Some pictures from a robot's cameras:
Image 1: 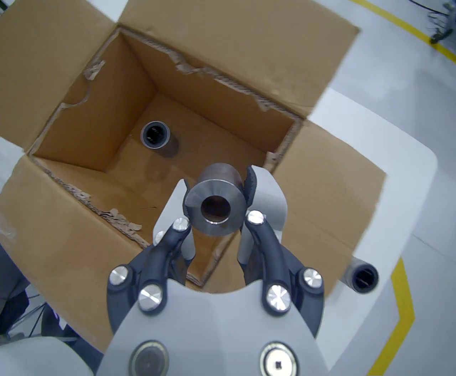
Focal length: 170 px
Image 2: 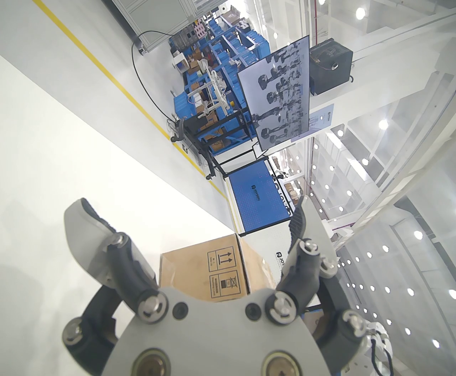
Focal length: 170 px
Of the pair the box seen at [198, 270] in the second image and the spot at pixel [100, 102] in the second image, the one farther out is the spot at pixel [100, 102] in the second image.
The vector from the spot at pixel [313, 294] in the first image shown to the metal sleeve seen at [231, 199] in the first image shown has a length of 5.6 cm.
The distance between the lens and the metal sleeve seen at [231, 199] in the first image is 9.5 cm.
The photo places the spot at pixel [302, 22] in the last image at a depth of 381.6 cm.
